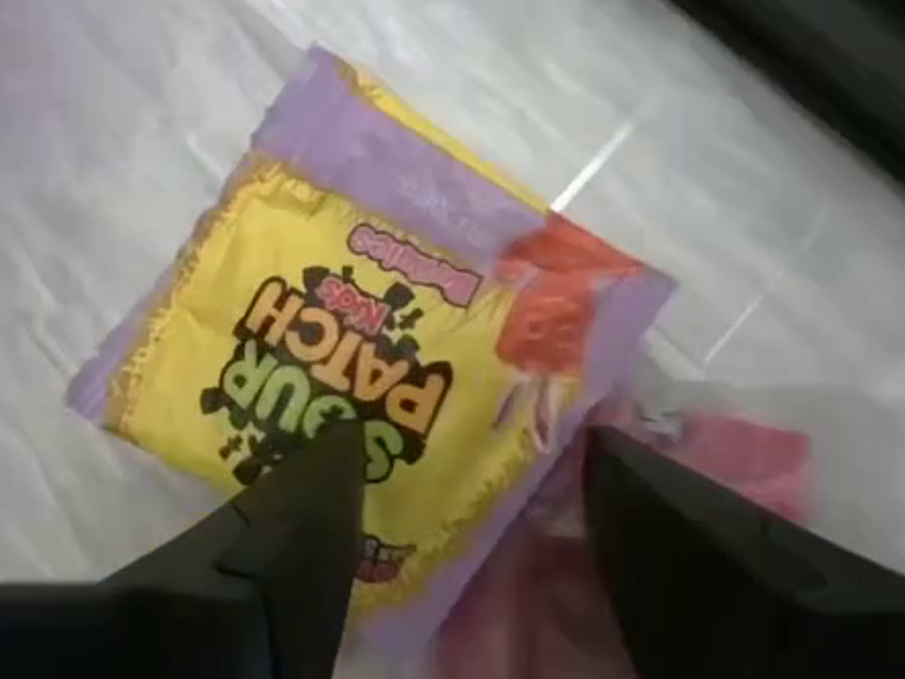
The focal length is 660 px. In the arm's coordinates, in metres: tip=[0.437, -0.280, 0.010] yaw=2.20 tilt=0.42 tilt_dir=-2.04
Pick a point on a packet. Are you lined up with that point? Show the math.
Packet: pixel (378, 294)
Where the gripper would land: (483, 447)
Error right in the image ≈ -0.015 m
Error up in the image ≈ 0.025 m
Image right, in the arm's axes = (cos(yaw), sin(yaw)) = (cos(2.20), sin(2.20)) = (-0.589, 0.808)
Image up, in the arm's axes = (-sin(yaw), cos(yaw)) = (-0.808, -0.589)
Move = error right × image right + error up × image up = -0.015 × (-0.589, 0.808) + 0.025 × (-0.808, -0.589) = (-0.011, -0.027) m
New position = tip + move = (0.437, -0.280) + (-0.011, -0.027) = (0.426, -0.307) m
Distance to move = √((-0.011)² + (-0.027)²) = 0.029 m
Lined up (within 0.02 m)? 0.029 ≥ 0.02, so no
